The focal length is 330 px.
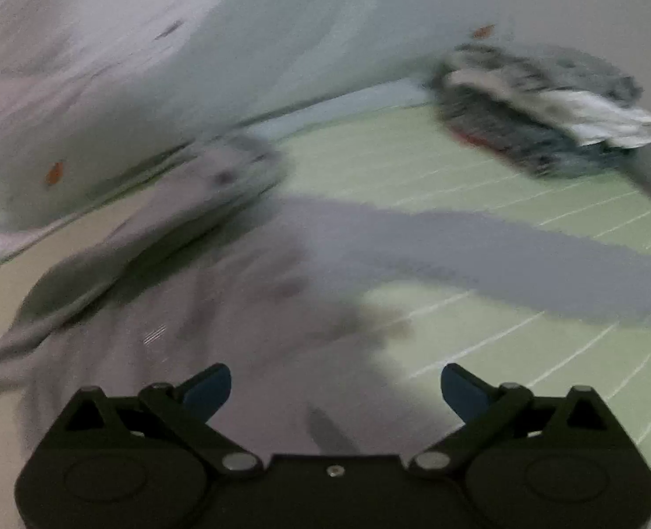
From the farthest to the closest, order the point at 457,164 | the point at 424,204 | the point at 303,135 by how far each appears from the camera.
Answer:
the point at 303,135 → the point at 457,164 → the point at 424,204

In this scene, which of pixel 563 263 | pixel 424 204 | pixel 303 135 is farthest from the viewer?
pixel 303 135

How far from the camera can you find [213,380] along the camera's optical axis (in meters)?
0.109

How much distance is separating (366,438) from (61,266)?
29.9 cm

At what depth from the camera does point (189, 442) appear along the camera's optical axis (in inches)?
2.28

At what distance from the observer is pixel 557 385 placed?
18.1 centimetres

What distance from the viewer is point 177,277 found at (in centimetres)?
28.7

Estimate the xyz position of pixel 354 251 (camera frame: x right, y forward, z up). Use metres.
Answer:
(0.026, 0.301, 0.012)

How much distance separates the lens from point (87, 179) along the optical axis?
1.399 feet

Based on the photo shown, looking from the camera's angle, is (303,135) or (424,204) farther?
(303,135)

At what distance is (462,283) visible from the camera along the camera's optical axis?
0.845 ft

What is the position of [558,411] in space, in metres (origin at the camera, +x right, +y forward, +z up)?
(0.058, 0.060, -0.036)

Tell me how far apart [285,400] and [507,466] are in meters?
0.172

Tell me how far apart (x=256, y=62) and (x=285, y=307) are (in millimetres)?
379

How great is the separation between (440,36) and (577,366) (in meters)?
0.582

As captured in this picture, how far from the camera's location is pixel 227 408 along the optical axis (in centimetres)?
19.7

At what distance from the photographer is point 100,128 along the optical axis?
377mm

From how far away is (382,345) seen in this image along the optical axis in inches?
8.97

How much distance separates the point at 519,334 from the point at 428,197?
0.619 ft

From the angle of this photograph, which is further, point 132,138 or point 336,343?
point 132,138

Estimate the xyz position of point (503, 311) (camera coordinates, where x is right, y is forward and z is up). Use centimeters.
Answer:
(14.0, 23.2, -3.6)

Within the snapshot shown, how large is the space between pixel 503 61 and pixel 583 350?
1.196ft

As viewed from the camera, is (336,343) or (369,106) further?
(369,106)
